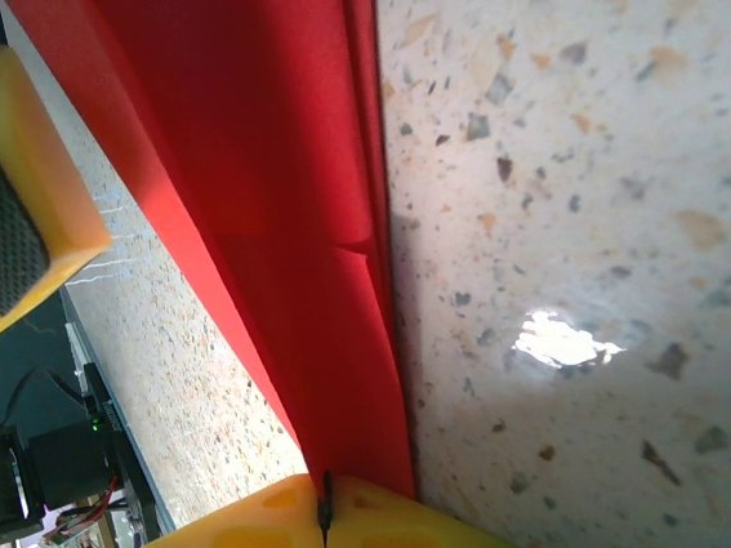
Q1. How far are the fingers' ends from the paper seen at (280, 195) in cm?
A1. 5.6

